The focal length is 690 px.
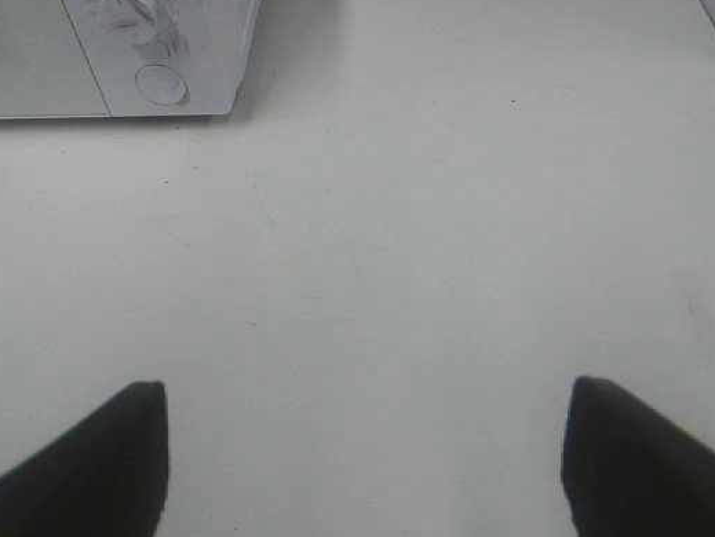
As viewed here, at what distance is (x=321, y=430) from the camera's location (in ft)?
1.249

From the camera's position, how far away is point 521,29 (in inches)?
23.64

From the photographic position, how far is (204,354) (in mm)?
414

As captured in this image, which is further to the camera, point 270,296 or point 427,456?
point 270,296

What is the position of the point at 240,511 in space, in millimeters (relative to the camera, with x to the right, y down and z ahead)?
(-60, 124, 357)

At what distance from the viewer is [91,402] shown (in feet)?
1.311

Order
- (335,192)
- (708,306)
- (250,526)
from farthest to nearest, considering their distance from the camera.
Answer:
1. (335,192)
2. (708,306)
3. (250,526)

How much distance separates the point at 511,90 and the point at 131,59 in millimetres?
290

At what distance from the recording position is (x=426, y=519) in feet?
1.146

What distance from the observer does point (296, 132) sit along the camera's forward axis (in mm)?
531

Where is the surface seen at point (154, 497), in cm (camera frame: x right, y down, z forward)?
(-3.3, 3.7, 11.3)

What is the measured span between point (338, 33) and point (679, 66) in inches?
11.34

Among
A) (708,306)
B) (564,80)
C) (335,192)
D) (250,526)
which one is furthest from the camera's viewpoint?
(564,80)

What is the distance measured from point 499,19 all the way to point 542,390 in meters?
0.367

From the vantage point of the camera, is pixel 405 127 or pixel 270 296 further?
pixel 405 127

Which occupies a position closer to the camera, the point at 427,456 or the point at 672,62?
the point at 427,456

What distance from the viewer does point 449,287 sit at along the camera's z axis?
43.4cm

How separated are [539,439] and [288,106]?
32.4 cm

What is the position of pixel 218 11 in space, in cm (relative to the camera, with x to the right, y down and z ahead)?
(-9.7, -17.9, 47.7)

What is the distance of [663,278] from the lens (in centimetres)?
43.1

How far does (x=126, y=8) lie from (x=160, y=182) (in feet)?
0.405

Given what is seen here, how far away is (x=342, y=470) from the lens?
367 mm

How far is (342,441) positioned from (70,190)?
28.1cm
